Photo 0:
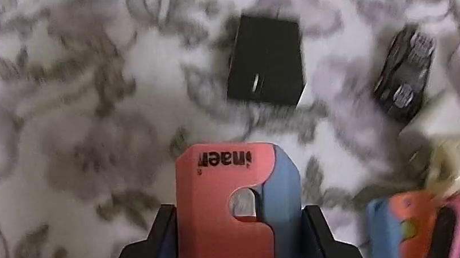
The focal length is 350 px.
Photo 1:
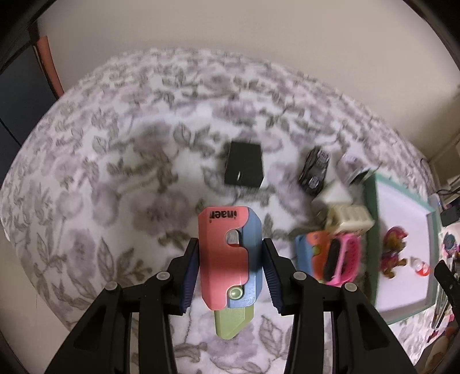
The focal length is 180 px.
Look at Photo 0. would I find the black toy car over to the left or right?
right
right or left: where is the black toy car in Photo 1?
right
